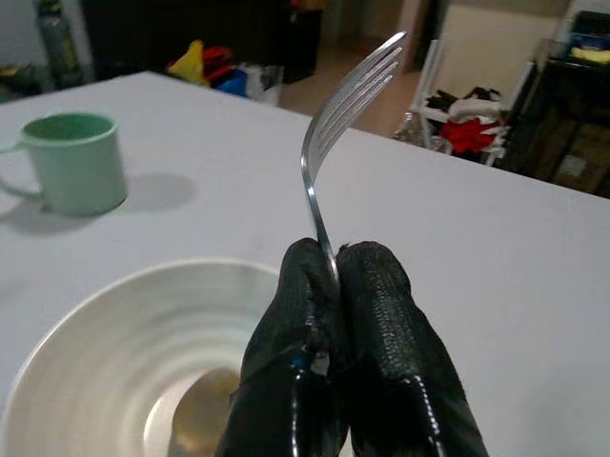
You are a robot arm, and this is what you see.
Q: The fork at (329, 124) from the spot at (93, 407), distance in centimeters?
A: 18.6 centimeters
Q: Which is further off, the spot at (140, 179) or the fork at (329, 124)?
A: the spot at (140, 179)
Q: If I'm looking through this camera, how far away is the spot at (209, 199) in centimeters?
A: 41.9 centimeters
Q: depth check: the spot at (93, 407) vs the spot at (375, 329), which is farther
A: the spot at (93, 407)
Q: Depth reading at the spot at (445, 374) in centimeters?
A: 6.0 centimeters
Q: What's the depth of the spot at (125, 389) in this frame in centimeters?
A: 21.4 centimeters
